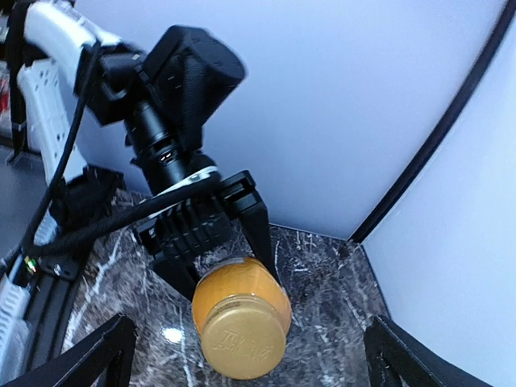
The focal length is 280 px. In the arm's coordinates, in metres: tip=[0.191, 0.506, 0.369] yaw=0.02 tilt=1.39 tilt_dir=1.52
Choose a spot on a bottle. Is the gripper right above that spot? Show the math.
Bottle: at (240, 306)
Going straight down, the gripper lands at: (230, 356)
Gap right in the image ≈ -0.001 m
Gap up in the image ≈ 0.019 m
Image right, in the arm's axes = (cos(yaw), sin(yaw)) = (cos(0.02), sin(0.02)) = (1.000, 0.020)
Image up, in the arm's axes = (-sin(yaw), cos(yaw)) = (-0.020, 1.000)
Move = gap right × image right + gap up × image up = -0.001 × (1.000, 0.020) + 0.019 × (-0.020, 1.000) = (-0.001, 0.019) m
Target = tip + move = (0.191, 0.506) + (-0.001, 0.019) = (0.190, 0.525) m
Length of the move = √((-0.001)² + 0.019²) = 0.019 m
Lined up (within 0.02 m)? 0.019 < 0.02, so yes
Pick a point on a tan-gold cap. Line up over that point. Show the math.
Tan-gold cap: at (244, 334)
Going straight down, the gripper lands at: (230, 356)
Gap right in the image ≈ 0.004 m
Gap up in the image ≈ 0.009 m
Image right, in the arm's axes = (cos(yaw), sin(yaw)) = (cos(0.02), sin(0.02)) = (1.000, 0.020)
Image up, in the arm's axes = (-sin(yaw), cos(yaw)) = (-0.020, 1.000)
Move = gap right × image right + gap up × image up = 0.004 × (1.000, 0.020) + 0.009 × (-0.020, 1.000) = (0.004, 0.009) m
Target = tip + move = (0.191, 0.506) + (0.004, 0.009) = (0.195, 0.515) m
Length of the move = √(0.004² + 0.009²) = 0.010 m
Lined up before the move (within 0.02 m)? 0.010 < 0.02, so yes
